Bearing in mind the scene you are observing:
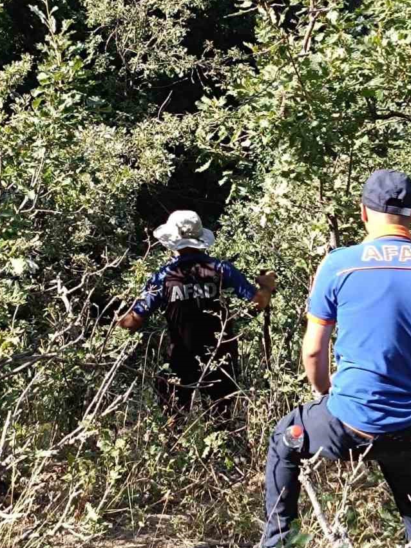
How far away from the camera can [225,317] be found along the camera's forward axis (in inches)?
186

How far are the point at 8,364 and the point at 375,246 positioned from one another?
1460 millimetres

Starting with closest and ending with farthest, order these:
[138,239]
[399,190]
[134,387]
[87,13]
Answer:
[399,190]
[134,387]
[138,239]
[87,13]

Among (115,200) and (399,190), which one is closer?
(399,190)

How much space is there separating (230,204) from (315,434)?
6.59 m

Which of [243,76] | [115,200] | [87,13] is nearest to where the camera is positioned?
[243,76]

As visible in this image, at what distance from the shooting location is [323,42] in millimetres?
3771

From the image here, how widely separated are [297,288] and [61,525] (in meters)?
2.26

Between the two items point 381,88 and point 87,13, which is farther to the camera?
point 87,13

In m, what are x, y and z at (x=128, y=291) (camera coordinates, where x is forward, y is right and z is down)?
(4.75, -0.39, 0.09)

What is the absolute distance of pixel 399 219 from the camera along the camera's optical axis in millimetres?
3158

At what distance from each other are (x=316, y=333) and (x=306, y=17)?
4.96 ft

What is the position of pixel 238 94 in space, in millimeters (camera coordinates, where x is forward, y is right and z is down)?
(3776, 133, -727)

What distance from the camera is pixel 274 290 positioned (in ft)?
15.0

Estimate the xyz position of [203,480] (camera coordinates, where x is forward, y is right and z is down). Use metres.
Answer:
(4.17, -0.01, 0.89)

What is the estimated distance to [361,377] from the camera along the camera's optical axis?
3076mm

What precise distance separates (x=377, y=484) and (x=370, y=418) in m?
1.09

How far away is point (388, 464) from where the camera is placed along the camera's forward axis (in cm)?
326

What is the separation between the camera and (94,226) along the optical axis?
5896 mm

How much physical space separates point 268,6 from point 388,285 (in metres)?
1.51

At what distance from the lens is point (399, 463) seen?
3.25 meters

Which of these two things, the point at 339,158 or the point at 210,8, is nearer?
the point at 339,158

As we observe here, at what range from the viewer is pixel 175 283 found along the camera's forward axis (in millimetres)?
4590
